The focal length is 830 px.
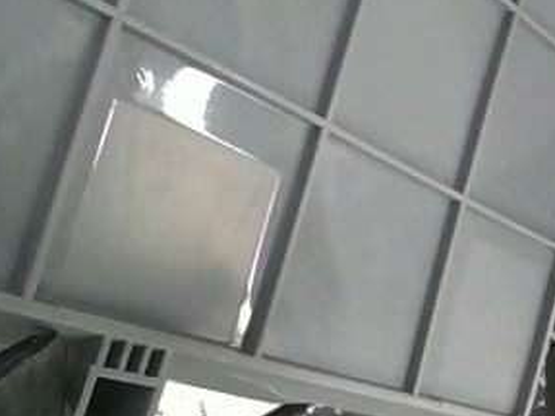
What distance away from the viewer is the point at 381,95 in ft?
0.568

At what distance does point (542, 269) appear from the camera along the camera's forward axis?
214 mm

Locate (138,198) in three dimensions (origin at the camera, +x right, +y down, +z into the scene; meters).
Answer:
(-0.024, -0.002, 0.144)

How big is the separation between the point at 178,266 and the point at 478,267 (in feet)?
0.267

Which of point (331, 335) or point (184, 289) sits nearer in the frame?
point (184, 289)

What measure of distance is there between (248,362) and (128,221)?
3.7 cm

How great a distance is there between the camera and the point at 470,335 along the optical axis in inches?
7.75

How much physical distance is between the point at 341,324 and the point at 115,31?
0.243 feet

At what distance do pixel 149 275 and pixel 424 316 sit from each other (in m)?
0.070

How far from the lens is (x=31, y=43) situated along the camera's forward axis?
0.433 ft

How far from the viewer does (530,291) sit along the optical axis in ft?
0.692

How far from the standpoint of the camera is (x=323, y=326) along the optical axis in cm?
16.9

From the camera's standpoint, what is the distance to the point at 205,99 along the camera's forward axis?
5.90 inches

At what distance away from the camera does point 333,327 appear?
17.0cm

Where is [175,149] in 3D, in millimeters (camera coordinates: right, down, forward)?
(-18, -10, 147)

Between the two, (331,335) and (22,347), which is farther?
(331,335)

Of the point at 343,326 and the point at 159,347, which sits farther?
the point at 343,326

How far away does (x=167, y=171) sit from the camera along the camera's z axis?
0.146m

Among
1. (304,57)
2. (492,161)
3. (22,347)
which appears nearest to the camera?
(22,347)

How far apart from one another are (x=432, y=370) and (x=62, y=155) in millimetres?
99

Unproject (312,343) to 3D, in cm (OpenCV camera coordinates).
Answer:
(0.7, 2.7, 16.7)

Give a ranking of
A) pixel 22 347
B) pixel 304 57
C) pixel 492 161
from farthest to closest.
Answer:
1. pixel 492 161
2. pixel 304 57
3. pixel 22 347

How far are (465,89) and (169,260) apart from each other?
8.2 centimetres
